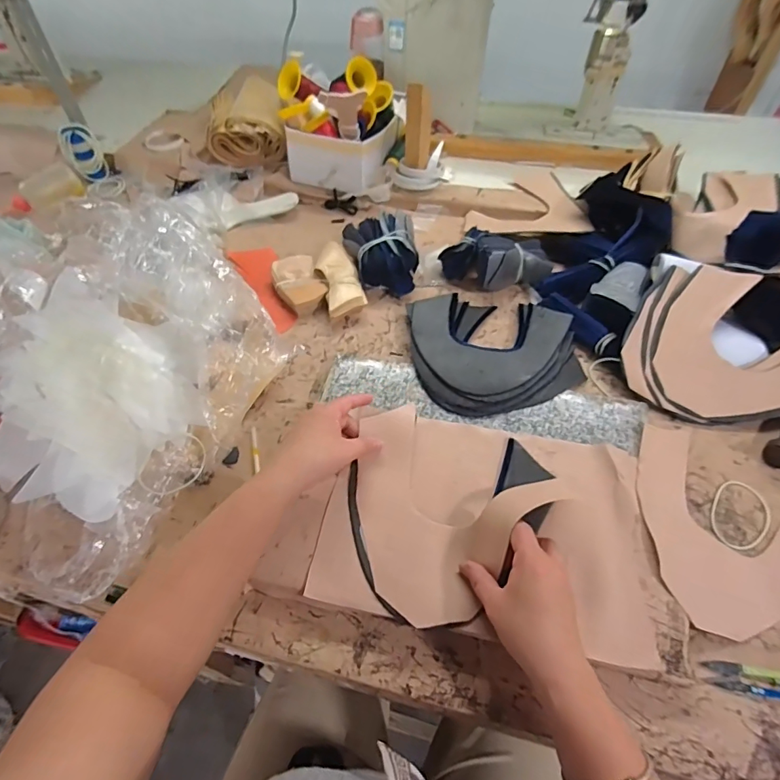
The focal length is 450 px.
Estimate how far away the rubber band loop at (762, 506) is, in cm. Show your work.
Edges: (738, 481), (738, 551)
Real size: about 7.7 cm
Apparent size = 551 - 481 = 70 px
Distance from the camera = focal length * real size / apparent size = 450 * 7.7 / 70 = 49.5 cm
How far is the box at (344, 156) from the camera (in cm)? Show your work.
Edges: (285, 145), (402, 132)
Real size: about 22.4 cm
Apparent size = sqrt((402 - 285)^2 + (145 - 132)^2) = 118 px
Distance from the camera = focal length * real size / apparent size = 450 * 22.4 / 118 = 85.4 cm
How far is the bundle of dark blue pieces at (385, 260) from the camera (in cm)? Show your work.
Edges: (397, 213), (397, 298)
Real size: about 13.5 cm
Apparent size = 298 - 213 = 85 px
Distance from the camera = focal length * real size / apparent size = 450 * 13.5 / 85 = 71.5 cm
